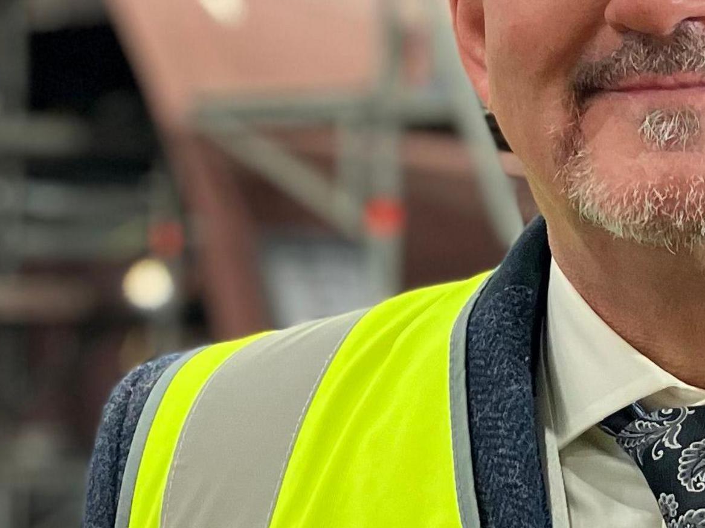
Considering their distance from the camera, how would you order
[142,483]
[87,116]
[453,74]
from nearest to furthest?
[142,483]
[453,74]
[87,116]

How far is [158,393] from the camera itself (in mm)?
1980

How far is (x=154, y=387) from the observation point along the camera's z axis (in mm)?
1999

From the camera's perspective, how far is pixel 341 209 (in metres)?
6.37

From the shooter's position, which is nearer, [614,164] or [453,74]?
[614,164]

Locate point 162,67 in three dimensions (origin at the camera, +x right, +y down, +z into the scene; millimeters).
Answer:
(-699, -727, 6551)

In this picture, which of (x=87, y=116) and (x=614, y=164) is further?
(x=87, y=116)

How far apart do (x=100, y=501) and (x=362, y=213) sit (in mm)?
4542

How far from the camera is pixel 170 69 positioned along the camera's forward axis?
259 inches

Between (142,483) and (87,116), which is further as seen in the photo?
(87,116)

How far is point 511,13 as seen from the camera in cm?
165

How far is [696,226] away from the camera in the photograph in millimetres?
1561

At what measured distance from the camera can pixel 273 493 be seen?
1.81 m

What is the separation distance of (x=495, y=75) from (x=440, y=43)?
381cm

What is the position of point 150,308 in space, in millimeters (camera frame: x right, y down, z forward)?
(-931, 200, 8339)

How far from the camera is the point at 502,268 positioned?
73.5 inches

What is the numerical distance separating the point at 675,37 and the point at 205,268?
5.10 metres

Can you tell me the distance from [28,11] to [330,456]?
21.1 ft

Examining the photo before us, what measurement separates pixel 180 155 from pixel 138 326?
316 centimetres

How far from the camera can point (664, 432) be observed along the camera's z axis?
166 cm

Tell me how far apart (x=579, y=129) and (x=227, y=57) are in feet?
17.6

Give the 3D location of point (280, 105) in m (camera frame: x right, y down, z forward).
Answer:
(-0.26, -0.57, 6.36)

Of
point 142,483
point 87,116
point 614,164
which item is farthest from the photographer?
point 87,116
